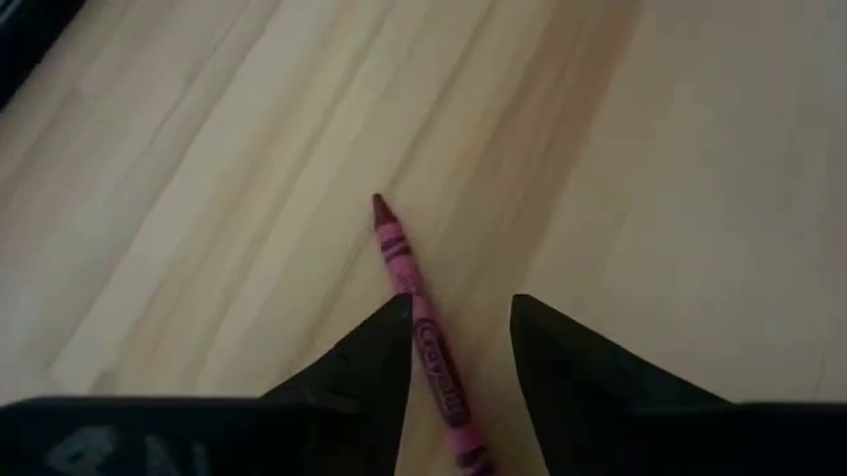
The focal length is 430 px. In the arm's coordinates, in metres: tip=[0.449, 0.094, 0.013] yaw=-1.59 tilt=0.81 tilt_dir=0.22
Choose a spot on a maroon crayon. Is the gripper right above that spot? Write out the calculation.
Maroon crayon: at (397, 258)
Going straight down, the gripper lands at: (473, 326)
Gap right in the picture ≈ -0.020 m
Gap up in the picture ≈ 0.021 m
Picture right, in the arm's axes = (cos(yaw), sin(yaw)) = (cos(-1.59), sin(-1.59)) = (-0.019, -1.000)
Picture up, in the arm's axes = (-sin(yaw), cos(yaw)) = (1.000, -0.019)
Move = gap right × picture right + gap up × picture up = -0.020 × (-0.019, -1.000) + 0.021 × (1.000, -0.019) = (0.021, 0.020) m
Goal = tip + move = (0.449, 0.094) + (0.021, 0.020) = (0.470, 0.114) m
Length of the move = √(0.021² + 0.020²) = 0.029 m
Lined up (within 0.02 m)? 0.029 ≥ 0.02, so no
